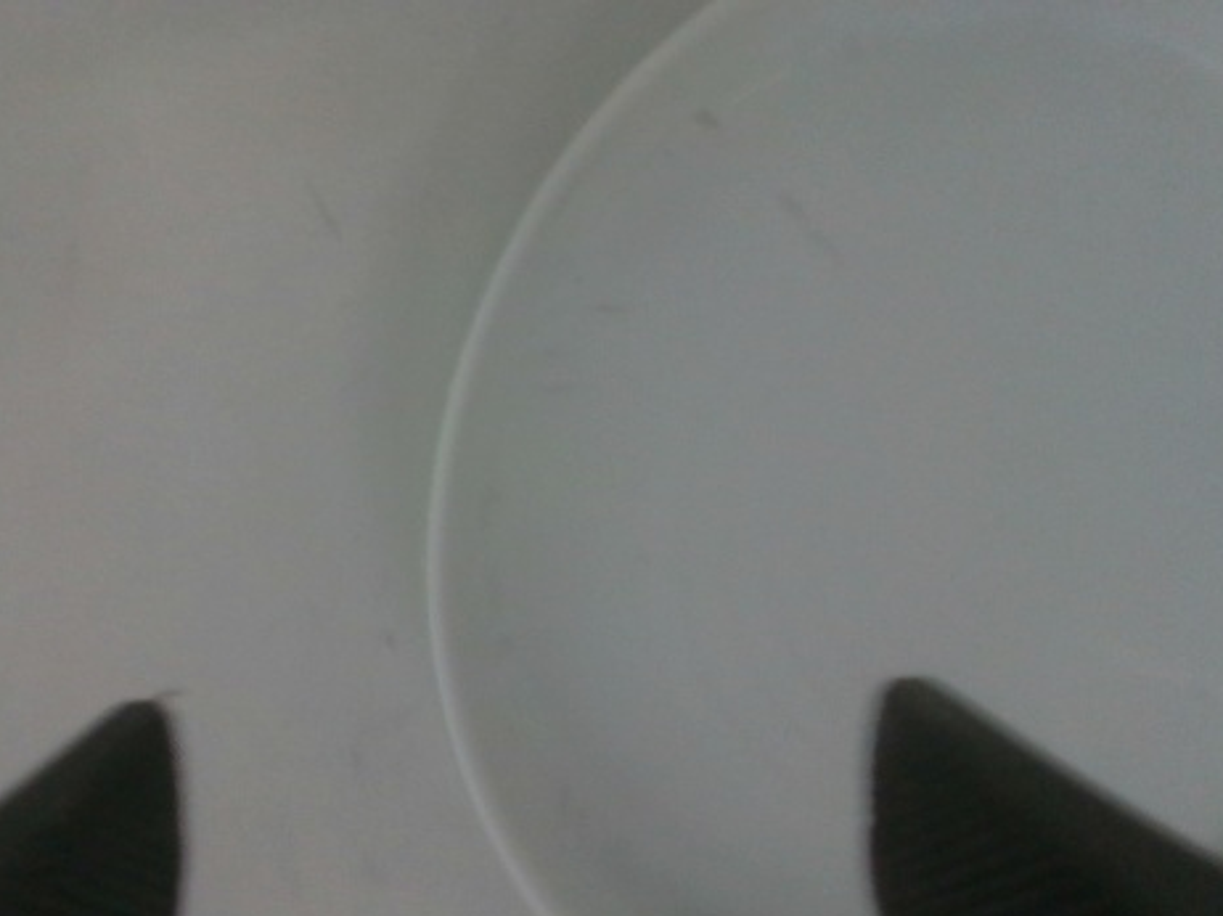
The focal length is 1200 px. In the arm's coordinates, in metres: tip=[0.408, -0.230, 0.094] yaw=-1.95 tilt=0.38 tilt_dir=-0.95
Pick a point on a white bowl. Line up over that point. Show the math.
White bowl: pixel (882, 427)
Going straight down, the gripper lands at: (437, 650)
Error right in the picture ≈ 0.073 m
Error up in the picture ≈ 0.029 m
Picture right, in the arm's axes = (cos(yaw), sin(yaw)) = (cos(-1.95), sin(-1.95)) = (-0.370, -0.929)
Picture up, in the arm's axes = (-sin(yaw), cos(yaw)) = (0.929, -0.370)
Move = error right × picture right + error up × picture up = 0.073 × (-0.370, -0.929) + 0.029 × (0.929, -0.370) = (0.000, -0.079) m
Goal = tip + move = (0.408, -0.230) + (0.000, -0.079) = (0.408, -0.309) m
Distance to move = √(0.000² + (-0.079)²) = 0.079 m
Already lined up (within 0.02 m)? 0.079 ≥ 0.02, so no
